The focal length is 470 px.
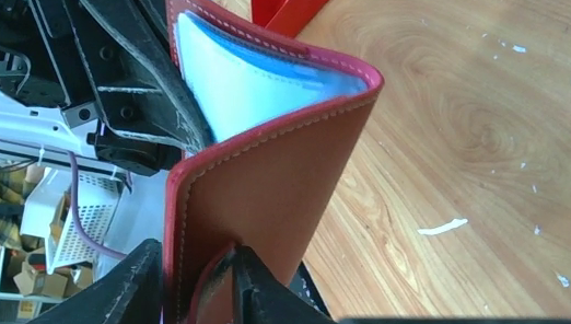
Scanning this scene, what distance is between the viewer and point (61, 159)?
2.760ft

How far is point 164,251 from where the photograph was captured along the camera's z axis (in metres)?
0.114

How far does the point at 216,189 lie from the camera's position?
0.113m

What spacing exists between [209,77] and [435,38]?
0.710 ft

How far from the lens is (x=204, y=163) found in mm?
106

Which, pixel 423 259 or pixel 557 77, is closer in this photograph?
pixel 557 77

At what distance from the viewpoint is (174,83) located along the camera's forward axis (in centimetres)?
18.2

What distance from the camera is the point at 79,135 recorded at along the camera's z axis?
0.476 meters

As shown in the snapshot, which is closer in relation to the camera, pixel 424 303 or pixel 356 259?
pixel 424 303

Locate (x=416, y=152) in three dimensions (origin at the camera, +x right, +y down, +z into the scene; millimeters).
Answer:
(84, -5, 324)

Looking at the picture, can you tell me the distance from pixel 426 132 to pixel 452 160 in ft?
0.097

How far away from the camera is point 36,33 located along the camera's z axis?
29.6 centimetres

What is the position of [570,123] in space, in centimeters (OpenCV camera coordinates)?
(13.5, -1.8, 24.9)

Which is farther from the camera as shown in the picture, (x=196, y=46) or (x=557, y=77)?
(x=557, y=77)

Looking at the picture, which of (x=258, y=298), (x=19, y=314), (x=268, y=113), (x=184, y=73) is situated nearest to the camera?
(x=258, y=298)

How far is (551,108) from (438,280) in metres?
0.109

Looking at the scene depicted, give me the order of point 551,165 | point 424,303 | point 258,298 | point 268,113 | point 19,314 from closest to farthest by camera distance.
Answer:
point 258,298, point 268,113, point 551,165, point 424,303, point 19,314

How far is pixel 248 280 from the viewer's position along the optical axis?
10.7 cm

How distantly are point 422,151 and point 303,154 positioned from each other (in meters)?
0.209

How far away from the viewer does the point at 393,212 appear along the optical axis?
32.8 centimetres

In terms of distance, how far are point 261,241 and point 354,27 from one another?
12.02 inches

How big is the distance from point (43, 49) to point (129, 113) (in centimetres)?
13.2

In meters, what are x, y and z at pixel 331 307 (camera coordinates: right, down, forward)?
(0.034, 0.109, 0.355)
